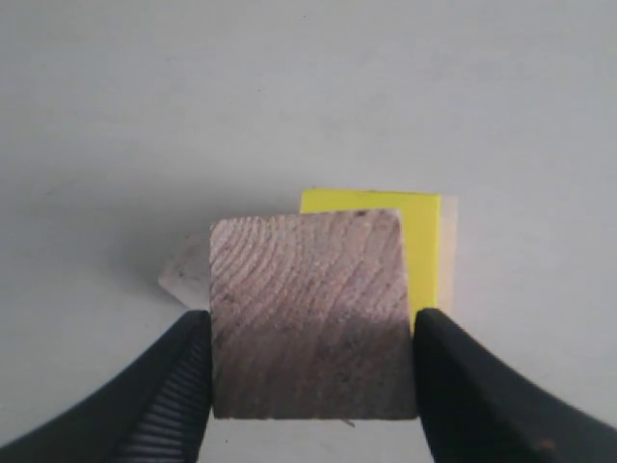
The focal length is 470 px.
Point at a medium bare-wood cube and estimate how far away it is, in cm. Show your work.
Location: (311, 337)
Edges: (309, 214), (315, 417)
Apparent size = √((315 − 309)² + (417 − 214)²) = 203 px
True size ≈ 4.5 cm
Distance from the camera = focal length × true size / apparent size = 470 × 4.5 / 203 = 10.4 cm
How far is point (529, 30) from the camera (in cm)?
34.0
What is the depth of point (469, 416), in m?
0.082
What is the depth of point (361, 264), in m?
0.109
